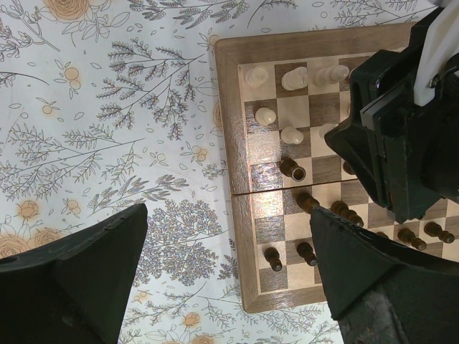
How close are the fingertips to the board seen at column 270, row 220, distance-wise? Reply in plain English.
It's 5.8 inches.
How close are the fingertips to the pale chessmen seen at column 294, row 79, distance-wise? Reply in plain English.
It's 5.8 inches.
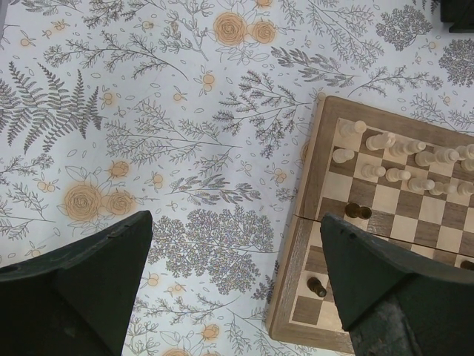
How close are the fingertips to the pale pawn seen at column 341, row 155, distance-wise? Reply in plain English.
It's 8.2 inches.
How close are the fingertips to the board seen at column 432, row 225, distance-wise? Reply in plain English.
It's 12.1 inches.
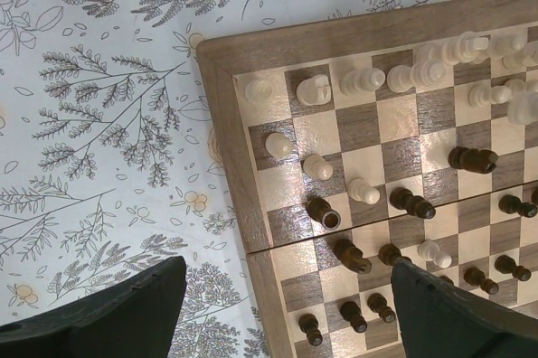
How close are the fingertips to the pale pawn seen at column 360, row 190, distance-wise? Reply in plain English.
It's 4.6 inches.
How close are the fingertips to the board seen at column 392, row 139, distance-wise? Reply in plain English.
It's 6.1 inches.
